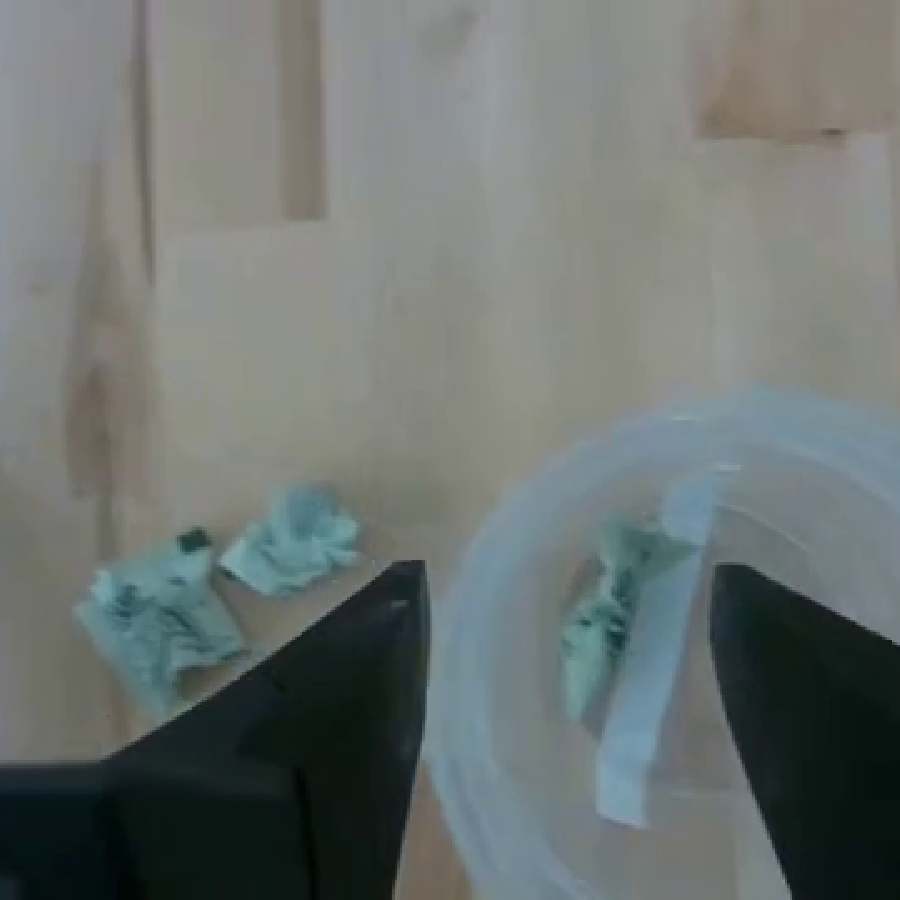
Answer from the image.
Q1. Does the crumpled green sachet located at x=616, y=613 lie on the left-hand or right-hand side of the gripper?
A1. right

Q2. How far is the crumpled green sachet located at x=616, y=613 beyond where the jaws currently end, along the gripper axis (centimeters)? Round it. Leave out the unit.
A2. 7

